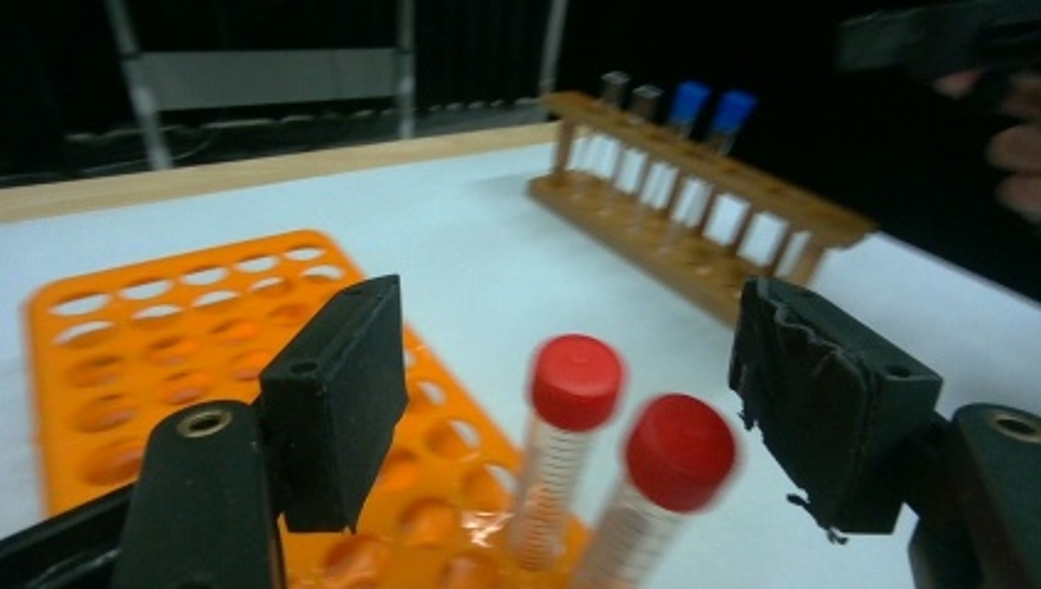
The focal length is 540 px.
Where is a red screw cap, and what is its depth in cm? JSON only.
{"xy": [575, 384], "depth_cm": 11.1}
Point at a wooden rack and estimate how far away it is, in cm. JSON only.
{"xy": [703, 266], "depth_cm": 37.1}
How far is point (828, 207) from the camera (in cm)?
30.1
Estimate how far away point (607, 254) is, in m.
0.395
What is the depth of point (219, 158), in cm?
178.4
